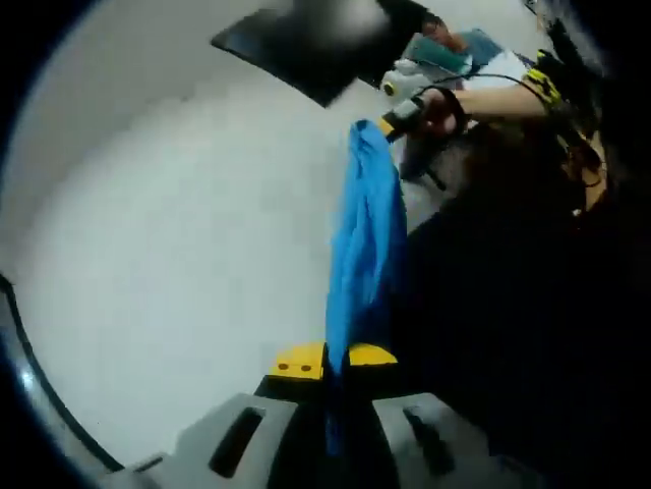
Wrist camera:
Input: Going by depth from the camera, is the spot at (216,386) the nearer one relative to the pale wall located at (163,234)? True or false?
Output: true
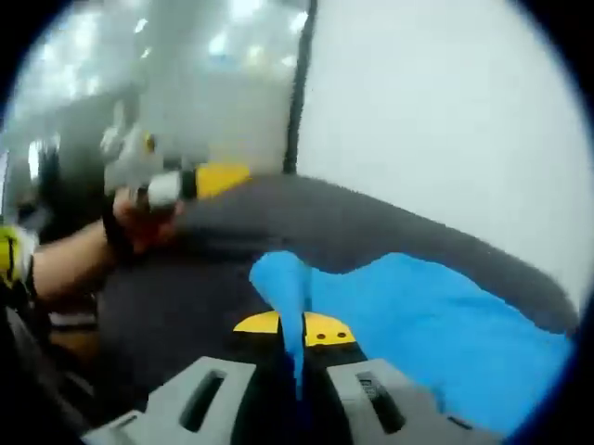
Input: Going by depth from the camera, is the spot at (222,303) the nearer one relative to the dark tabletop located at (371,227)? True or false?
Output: true
